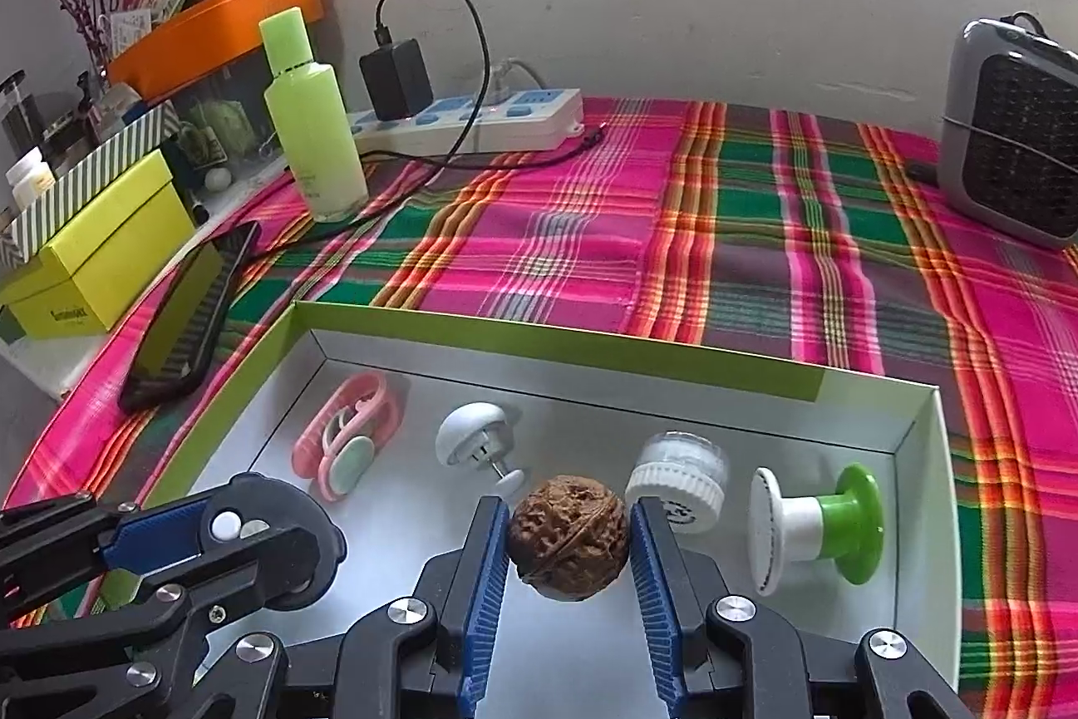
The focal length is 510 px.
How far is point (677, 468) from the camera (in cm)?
13.0
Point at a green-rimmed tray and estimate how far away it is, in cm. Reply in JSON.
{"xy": [560, 347], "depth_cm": 16.4}
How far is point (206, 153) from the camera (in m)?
0.43
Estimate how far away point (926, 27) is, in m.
0.30
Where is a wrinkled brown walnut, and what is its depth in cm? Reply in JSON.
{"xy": [566, 539], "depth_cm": 10.9}
